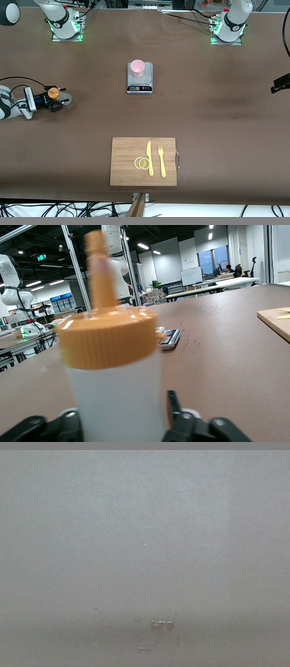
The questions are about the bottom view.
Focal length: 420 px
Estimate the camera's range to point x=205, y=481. 56.1 cm
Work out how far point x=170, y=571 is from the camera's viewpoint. 56.7 cm
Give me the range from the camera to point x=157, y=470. 56.4 cm
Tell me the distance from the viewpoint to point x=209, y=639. 56.6 cm
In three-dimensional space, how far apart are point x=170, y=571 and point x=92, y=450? 18.2 cm
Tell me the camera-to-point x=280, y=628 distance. 56.0 cm
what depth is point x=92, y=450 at 56.8 cm
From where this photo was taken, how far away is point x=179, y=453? 56.2 cm
